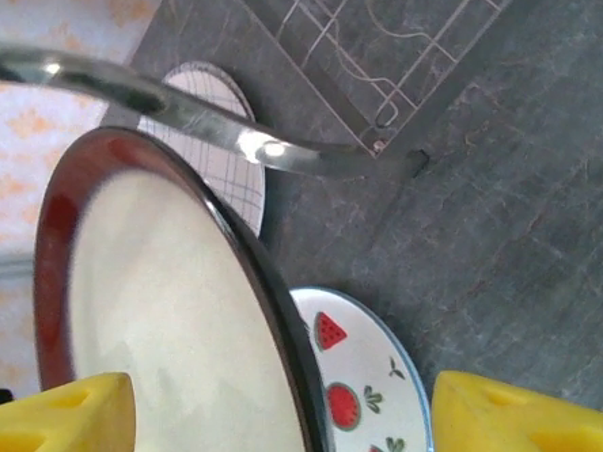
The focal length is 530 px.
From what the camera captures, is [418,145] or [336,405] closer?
[418,145]

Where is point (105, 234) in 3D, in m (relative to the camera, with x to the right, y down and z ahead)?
(-0.087, 0.004, 0.231)

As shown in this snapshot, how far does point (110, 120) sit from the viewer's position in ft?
2.41

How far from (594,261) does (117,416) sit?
306mm

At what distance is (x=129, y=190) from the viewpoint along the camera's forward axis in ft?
0.68

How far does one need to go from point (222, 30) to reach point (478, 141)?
314 mm

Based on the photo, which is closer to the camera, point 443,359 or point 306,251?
point 443,359

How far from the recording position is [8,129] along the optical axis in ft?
2.27

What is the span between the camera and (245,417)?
178 mm

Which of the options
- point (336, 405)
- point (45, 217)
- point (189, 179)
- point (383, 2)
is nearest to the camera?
point (189, 179)

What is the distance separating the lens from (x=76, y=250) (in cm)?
25.0

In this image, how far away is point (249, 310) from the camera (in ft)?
0.54

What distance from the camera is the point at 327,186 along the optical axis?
0.46 meters

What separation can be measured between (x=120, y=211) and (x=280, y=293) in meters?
0.11

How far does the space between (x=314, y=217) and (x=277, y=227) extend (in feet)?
0.16

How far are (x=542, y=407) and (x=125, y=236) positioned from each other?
0.18 meters

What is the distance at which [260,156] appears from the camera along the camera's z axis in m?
0.29

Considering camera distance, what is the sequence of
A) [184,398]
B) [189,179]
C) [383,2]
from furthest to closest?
[383,2] → [184,398] → [189,179]

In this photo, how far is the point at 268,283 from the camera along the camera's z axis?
0.13 meters

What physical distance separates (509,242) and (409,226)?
0.252 feet

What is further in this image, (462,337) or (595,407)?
(462,337)

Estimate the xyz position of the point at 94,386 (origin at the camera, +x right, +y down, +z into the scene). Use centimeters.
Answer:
(-3.3, 2.5, 8.4)

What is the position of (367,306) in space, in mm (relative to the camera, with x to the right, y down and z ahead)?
(53, 64, 436)
